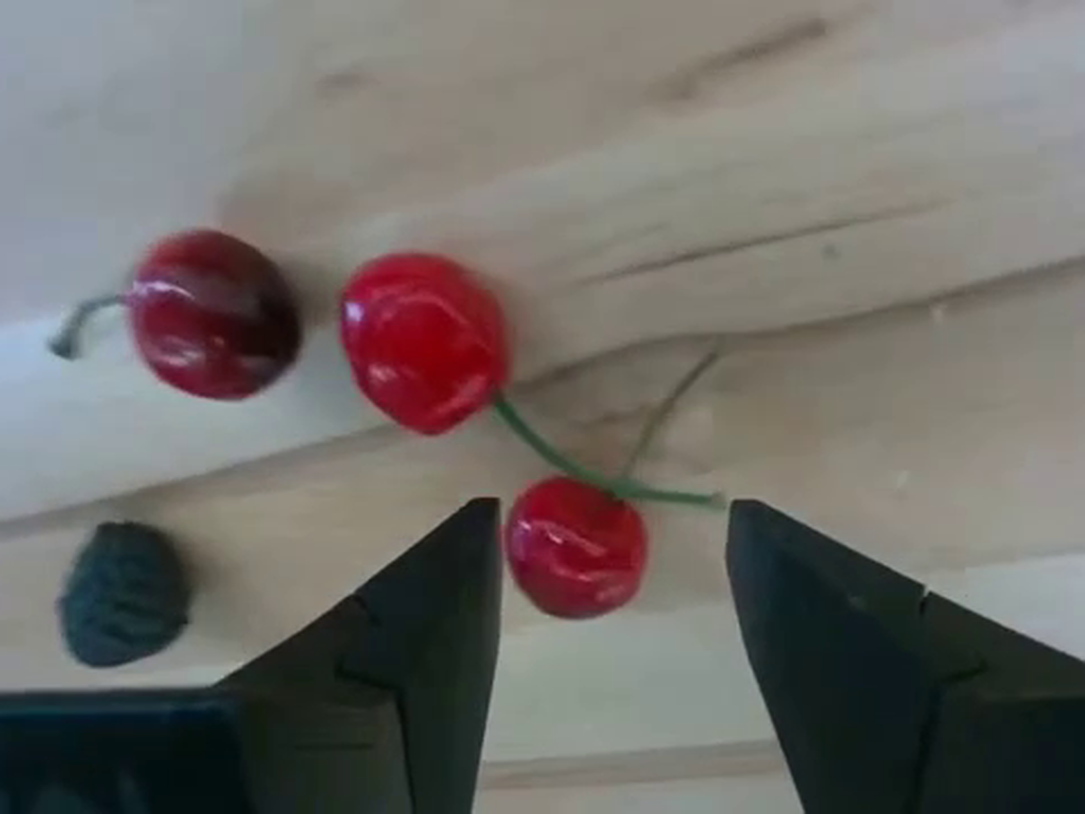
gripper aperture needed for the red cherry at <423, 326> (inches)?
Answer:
Around 1.0 in, I'd say.
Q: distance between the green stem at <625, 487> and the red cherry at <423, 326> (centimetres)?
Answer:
Approximately 5.1 cm.
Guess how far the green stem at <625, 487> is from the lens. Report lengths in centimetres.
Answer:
Roughly 13.1 cm from the viewpoint.
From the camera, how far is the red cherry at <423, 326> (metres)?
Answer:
0.098 m or so.
